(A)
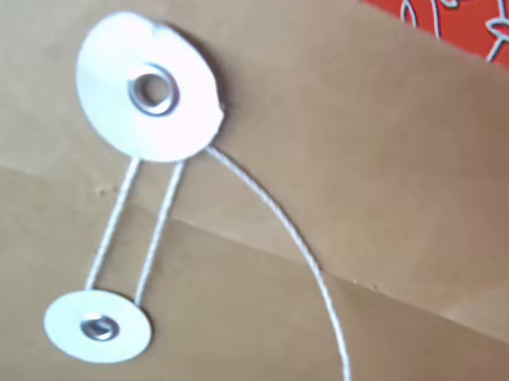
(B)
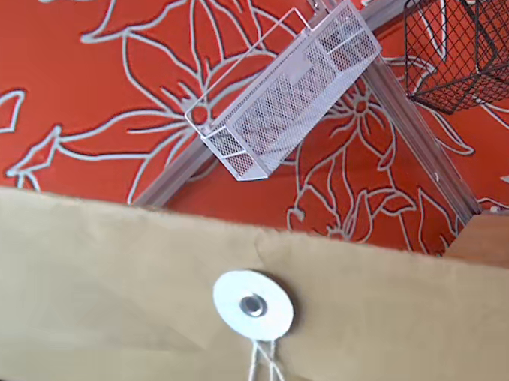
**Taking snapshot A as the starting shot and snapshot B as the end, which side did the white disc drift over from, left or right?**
left

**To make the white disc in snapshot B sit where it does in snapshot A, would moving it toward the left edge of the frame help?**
yes

